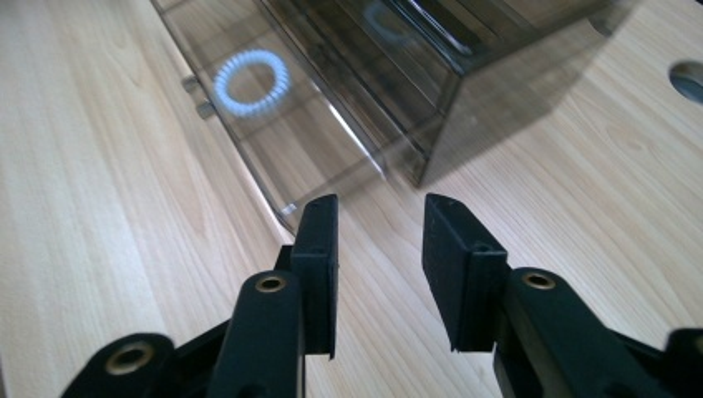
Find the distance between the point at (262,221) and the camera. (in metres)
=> ~0.235 m
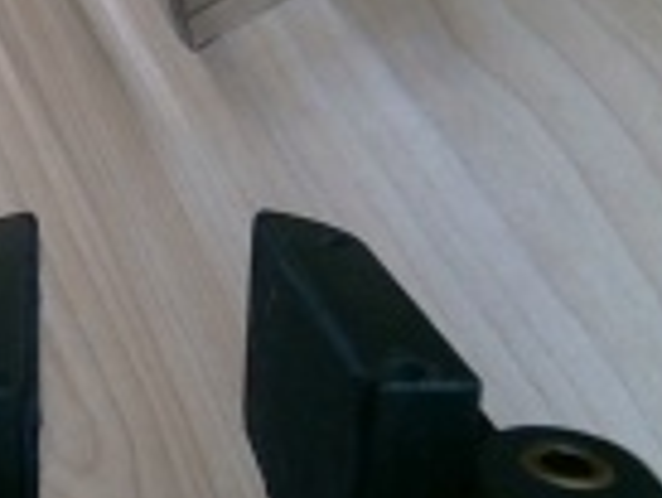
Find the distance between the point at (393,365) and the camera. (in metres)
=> ~0.079 m
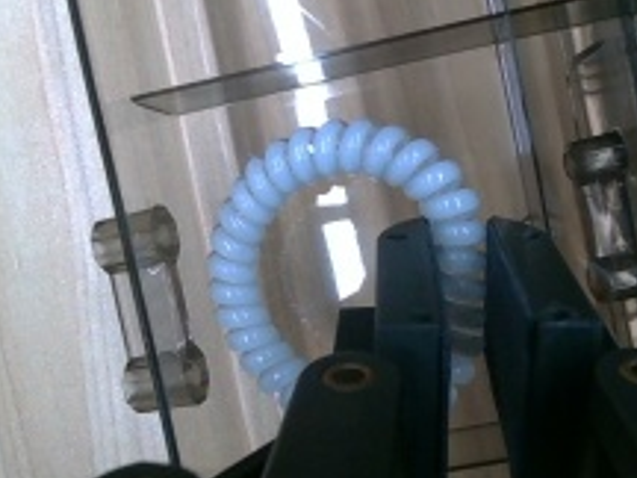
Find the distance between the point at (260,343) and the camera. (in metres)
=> ~0.097 m
